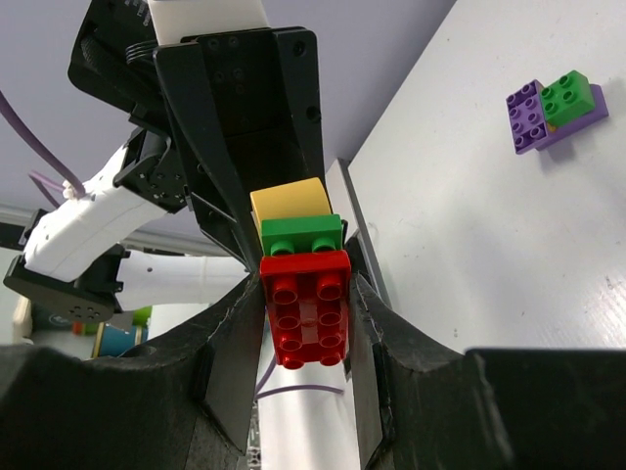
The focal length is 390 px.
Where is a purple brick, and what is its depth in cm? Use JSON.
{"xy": [529, 129], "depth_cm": 34.0}
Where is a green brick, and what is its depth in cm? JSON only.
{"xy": [568, 98], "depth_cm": 30.9}
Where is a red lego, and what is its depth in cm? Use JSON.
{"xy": [305, 284], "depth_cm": 13.9}
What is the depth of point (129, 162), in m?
0.336
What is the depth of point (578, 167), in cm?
33.1
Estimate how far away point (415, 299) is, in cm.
48.7
